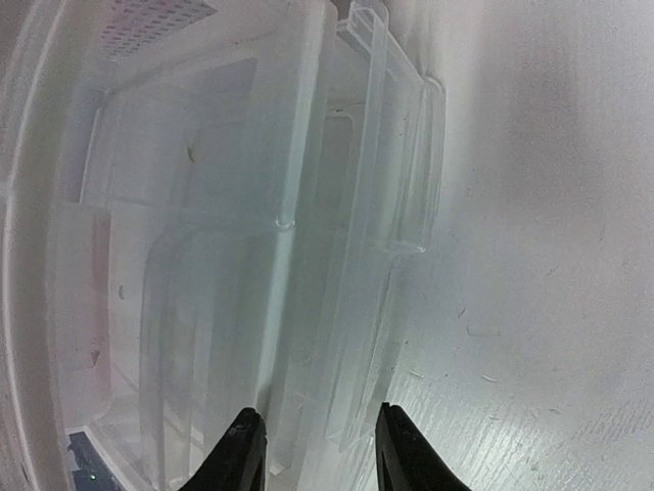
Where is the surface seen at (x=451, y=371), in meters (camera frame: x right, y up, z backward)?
(0.054, -0.051, -0.131)

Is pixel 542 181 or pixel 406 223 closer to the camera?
pixel 542 181

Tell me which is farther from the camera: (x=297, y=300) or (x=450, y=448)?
(x=297, y=300)

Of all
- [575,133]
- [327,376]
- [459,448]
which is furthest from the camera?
[327,376]

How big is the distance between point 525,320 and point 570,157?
0.065 metres

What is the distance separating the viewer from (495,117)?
0.124 meters

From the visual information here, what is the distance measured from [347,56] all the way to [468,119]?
2.78 inches

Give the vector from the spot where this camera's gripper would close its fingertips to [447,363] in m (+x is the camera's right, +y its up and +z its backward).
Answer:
(0.052, 0.003, -0.038)

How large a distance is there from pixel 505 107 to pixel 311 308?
12.5 cm

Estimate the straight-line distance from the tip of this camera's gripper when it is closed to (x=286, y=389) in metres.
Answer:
0.081

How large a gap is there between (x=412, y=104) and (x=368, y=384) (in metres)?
0.127

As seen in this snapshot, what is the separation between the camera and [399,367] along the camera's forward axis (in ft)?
0.472

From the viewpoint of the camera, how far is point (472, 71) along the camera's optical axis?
0.423 feet

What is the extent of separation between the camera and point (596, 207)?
0.102 m

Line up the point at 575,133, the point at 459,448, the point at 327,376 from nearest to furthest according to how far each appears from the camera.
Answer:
1. the point at 575,133
2. the point at 459,448
3. the point at 327,376

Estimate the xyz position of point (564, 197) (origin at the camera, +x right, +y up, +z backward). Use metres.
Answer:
(0.092, 0.018, -0.109)

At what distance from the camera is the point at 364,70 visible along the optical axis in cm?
15.5

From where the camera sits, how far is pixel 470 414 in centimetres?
12.5

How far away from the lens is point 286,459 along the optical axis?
0.543 feet

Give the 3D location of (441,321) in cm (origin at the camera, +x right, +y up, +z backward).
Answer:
(5.0, -3.0, -13.5)

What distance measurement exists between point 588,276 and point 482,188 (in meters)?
0.054

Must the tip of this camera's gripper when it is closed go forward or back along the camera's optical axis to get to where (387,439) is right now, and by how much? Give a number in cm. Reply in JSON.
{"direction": "back", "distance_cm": 1.9}

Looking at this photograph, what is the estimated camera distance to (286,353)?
6.71 inches

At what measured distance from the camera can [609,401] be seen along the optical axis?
9.3 centimetres

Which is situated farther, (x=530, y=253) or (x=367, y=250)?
(x=367, y=250)

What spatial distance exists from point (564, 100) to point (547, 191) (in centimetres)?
3.9

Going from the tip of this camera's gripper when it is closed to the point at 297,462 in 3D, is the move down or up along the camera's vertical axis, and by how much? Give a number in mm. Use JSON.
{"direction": "down", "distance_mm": 64}
